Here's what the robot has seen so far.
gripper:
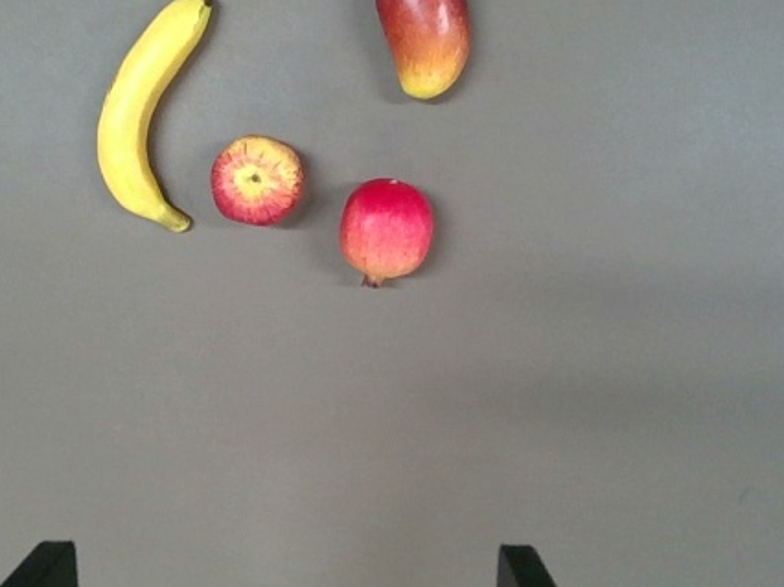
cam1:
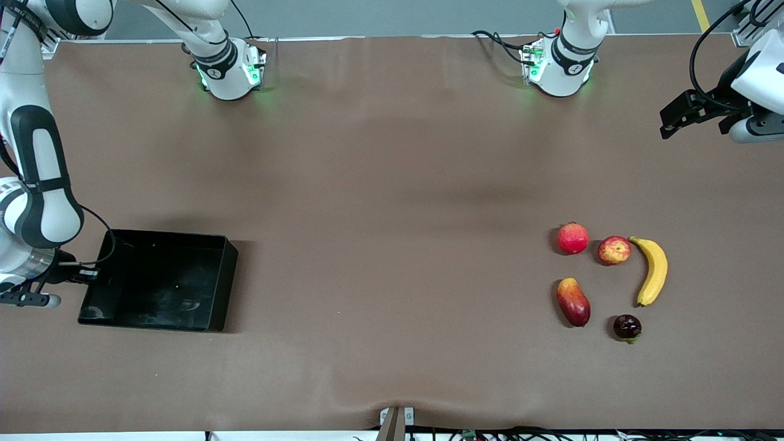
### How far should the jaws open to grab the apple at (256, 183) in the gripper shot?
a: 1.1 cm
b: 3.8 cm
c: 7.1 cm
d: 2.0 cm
c: 7.1 cm

